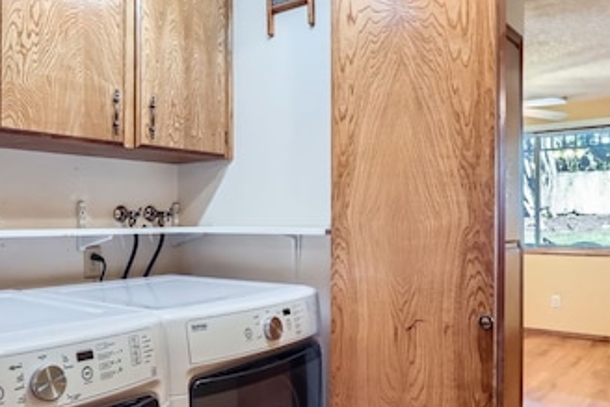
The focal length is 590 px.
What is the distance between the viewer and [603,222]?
6.07 meters

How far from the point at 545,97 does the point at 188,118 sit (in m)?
4.68

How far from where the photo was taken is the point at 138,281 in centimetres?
205

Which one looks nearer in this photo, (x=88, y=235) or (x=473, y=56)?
(x=473, y=56)

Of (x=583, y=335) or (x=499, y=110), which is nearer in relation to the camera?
(x=499, y=110)

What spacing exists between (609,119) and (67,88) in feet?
18.2

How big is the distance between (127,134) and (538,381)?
382 cm

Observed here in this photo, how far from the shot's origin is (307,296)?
179 centimetres

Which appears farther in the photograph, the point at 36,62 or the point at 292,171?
the point at 292,171

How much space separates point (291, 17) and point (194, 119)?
1.63 feet

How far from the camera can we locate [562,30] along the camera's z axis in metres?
3.90

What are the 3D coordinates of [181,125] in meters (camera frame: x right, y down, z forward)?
(-0.44, -0.27, 2.06)

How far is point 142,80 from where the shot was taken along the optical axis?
192cm

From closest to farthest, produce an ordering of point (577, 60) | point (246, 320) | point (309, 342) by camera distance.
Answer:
point (246, 320) < point (309, 342) < point (577, 60)

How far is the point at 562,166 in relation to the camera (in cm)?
634

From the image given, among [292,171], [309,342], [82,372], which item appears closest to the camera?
[82,372]

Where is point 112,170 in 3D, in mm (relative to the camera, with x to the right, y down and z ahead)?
(-738, -127, 2177)

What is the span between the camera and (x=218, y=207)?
2315mm

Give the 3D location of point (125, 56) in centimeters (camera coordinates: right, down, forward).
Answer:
(-58, -47, 187)

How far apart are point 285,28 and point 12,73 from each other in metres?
0.98

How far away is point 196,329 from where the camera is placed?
4.48 feet

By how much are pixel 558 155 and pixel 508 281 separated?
383cm

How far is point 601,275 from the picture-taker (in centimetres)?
594
